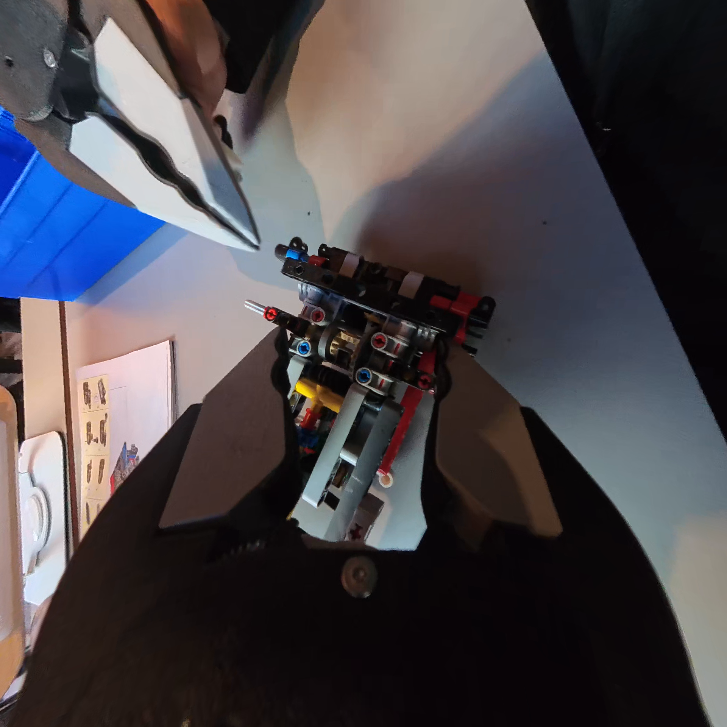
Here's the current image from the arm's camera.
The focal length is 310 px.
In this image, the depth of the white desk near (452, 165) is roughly 17.1 cm.
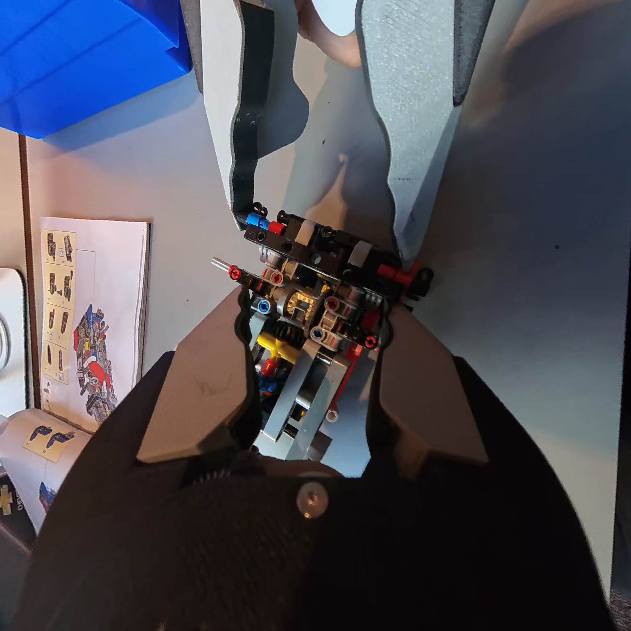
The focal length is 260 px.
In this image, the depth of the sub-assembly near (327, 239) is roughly 14.1 cm.
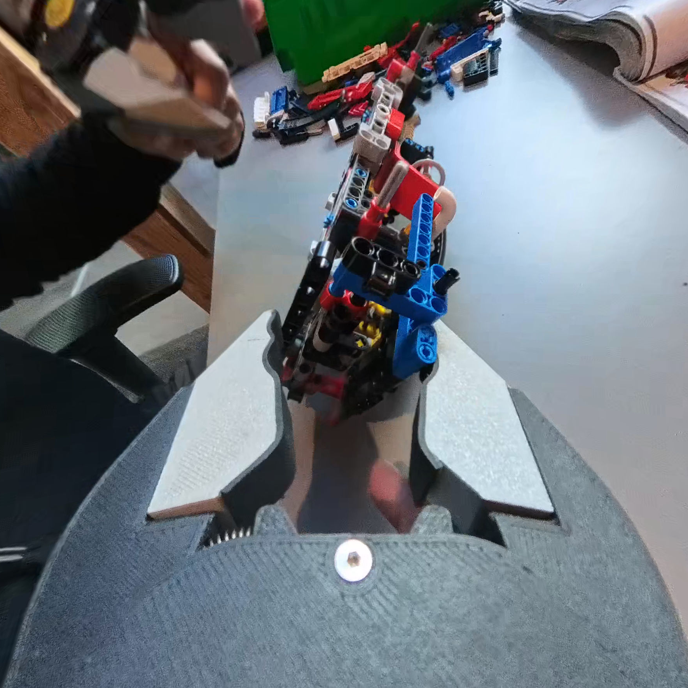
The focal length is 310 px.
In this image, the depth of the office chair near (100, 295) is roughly 38.2 cm.
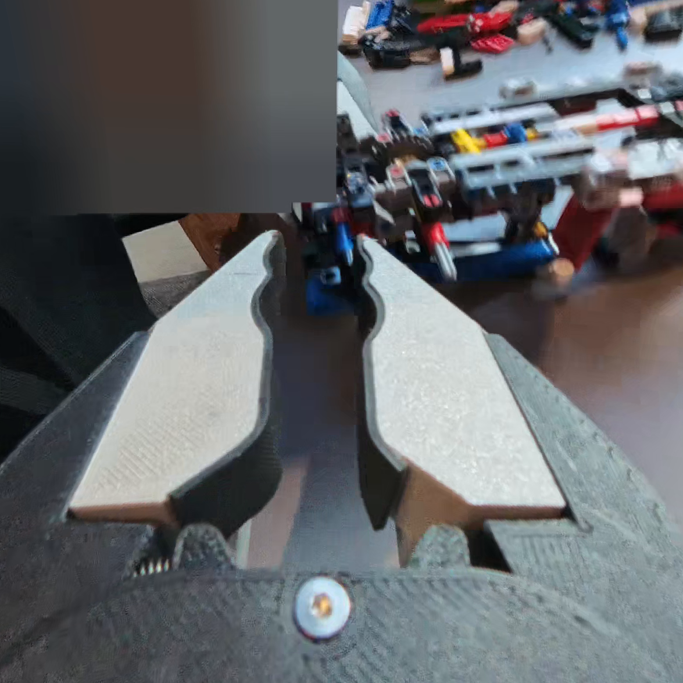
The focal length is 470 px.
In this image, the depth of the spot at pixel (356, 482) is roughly 19.0 cm.
